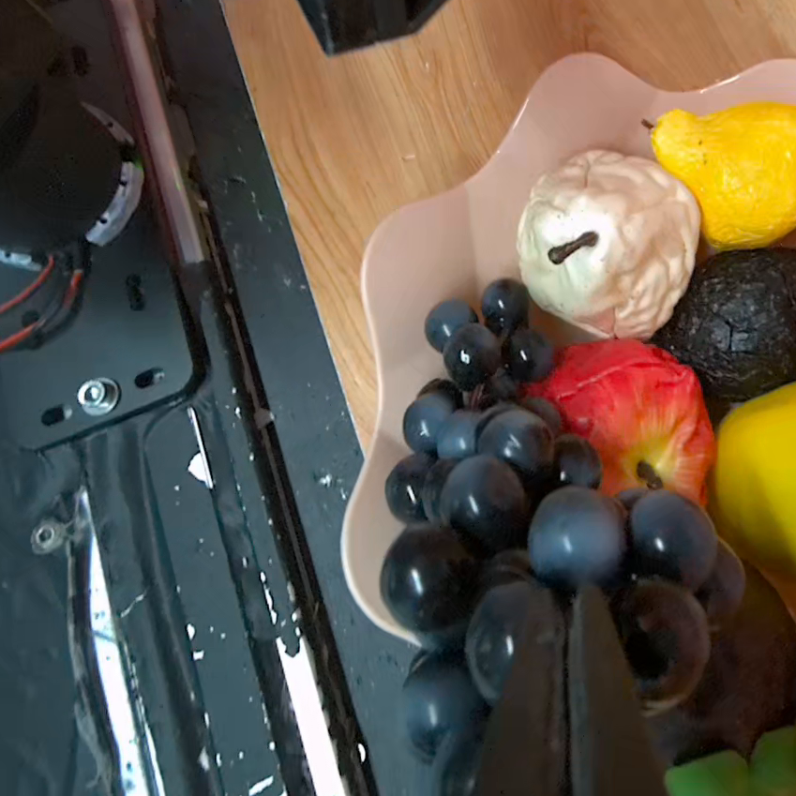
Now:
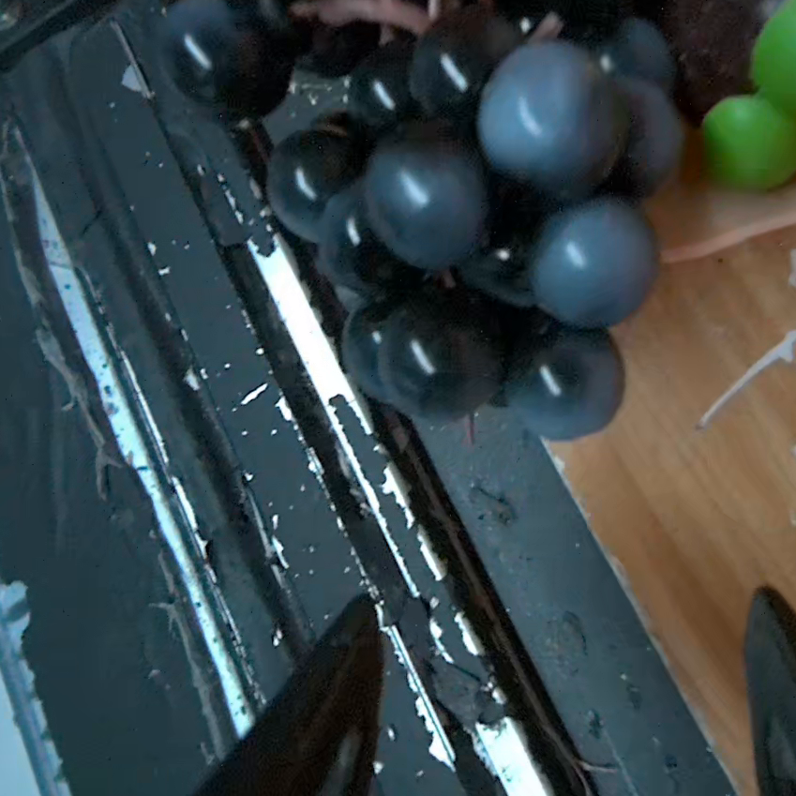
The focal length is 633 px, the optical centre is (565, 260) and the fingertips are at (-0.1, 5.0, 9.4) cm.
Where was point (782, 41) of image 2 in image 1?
[691, 788]
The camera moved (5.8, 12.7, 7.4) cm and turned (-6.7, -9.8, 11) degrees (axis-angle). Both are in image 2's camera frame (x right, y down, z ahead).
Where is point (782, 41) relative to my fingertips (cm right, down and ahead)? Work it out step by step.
Match in image 1: (691, 788)
Lens distortion: small, but non-square pixels can throw off triangulation
Depth by eye ≈ 9.4 cm
Right of the camera ≈ 3.2 cm
Down from the camera ≈ -3.1 cm
Offset = (right, down, depth) − fingertips = (3.2, -3.1, 9.4) − (-0.1, 5.0, 9.4) = (3.3, -8.1, 0.0) cm
If I closed now, would that point be between the fingertips? no
